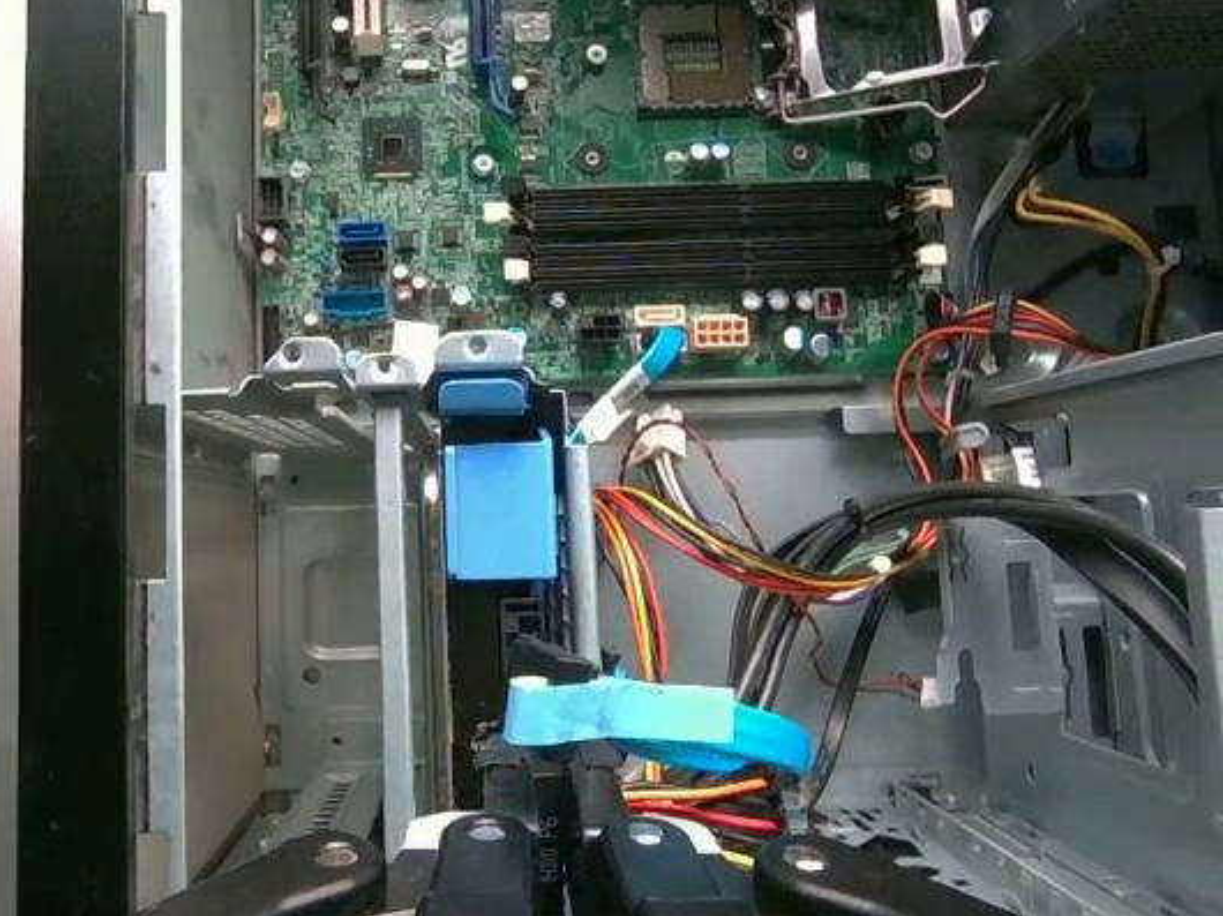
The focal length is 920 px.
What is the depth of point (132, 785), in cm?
15.9
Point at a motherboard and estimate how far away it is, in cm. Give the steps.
Pixel: (527, 132)
Edge pixels: (261, 124), (938, 124)
Size in pixels = 938 − 261 = 677 px
Physical size ≈ 24.4 cm
Distance = focal length × physical size ÷ size in pixels = 920 × 24.4 ÷ 677 = 33.2 cm
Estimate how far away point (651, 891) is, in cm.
10.1
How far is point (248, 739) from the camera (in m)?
0.300
